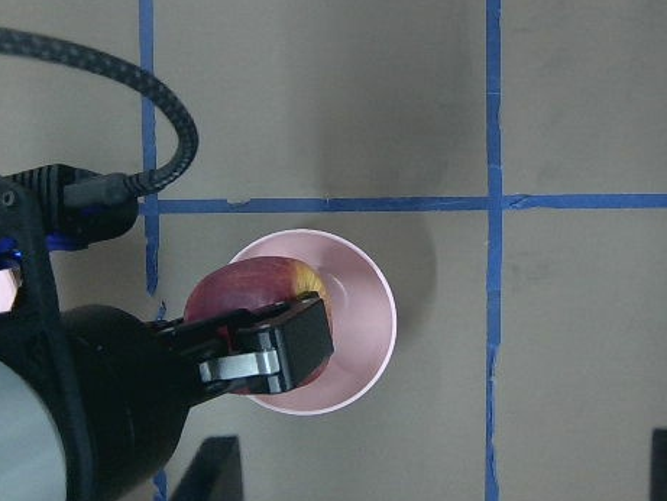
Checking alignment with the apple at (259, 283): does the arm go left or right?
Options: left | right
left
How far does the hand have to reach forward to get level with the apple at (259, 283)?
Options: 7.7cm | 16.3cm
16.3cm
